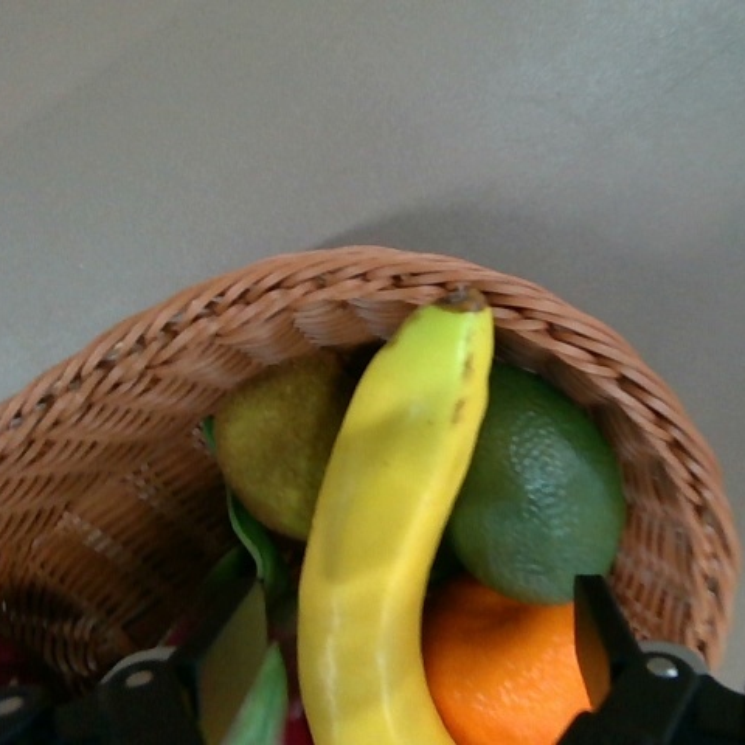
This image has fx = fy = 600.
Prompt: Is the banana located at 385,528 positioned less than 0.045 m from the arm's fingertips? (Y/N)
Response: Y

